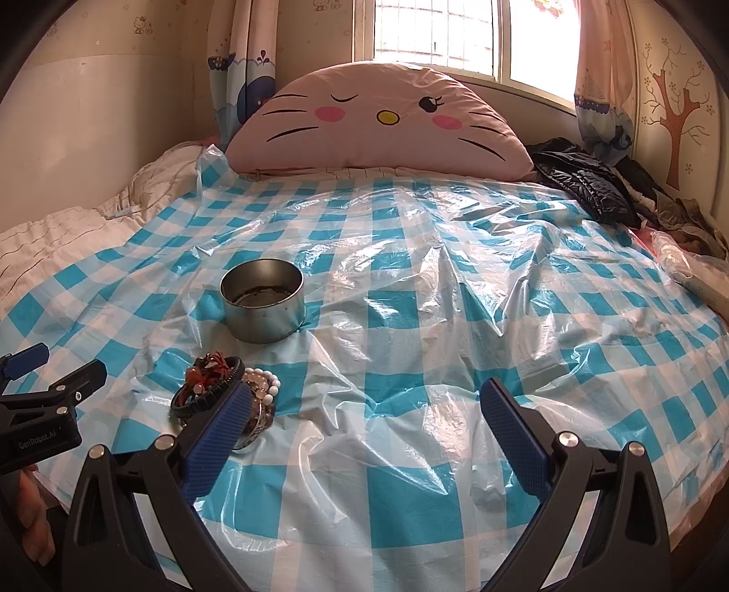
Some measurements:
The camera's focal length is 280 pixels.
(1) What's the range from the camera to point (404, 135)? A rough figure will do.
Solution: 0.78 meters
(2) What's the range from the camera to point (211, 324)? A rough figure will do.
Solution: 0.30 meters
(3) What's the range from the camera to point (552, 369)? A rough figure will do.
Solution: 0.23 meters
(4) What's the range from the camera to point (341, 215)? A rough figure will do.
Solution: 0.59 meters
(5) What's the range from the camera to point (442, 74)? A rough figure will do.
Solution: 0.75 meters
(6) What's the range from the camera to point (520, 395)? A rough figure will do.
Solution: 0.23 meters
